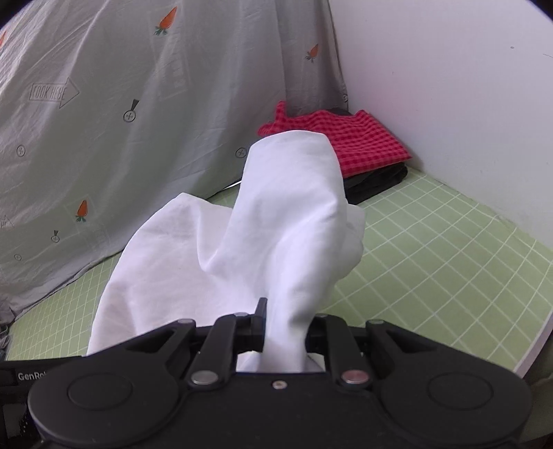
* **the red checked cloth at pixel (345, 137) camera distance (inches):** 19
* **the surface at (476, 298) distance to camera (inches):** 10
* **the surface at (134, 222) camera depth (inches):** 23
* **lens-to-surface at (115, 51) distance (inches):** 13
